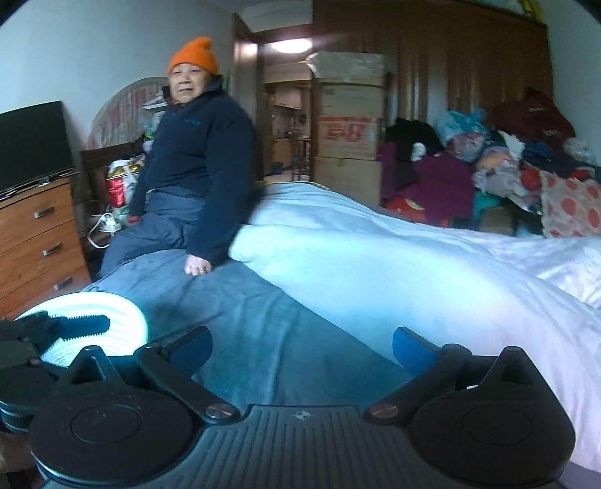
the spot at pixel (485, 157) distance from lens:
1.36 m
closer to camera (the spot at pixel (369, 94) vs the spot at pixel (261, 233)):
the spot at pixel (261, 233)
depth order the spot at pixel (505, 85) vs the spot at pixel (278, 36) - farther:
the spot at pixel (278, 36)
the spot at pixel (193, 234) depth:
0.81 m
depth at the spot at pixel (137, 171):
1.55 m
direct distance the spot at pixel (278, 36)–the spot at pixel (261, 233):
2.89 m
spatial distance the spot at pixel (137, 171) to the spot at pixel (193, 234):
1.16 m
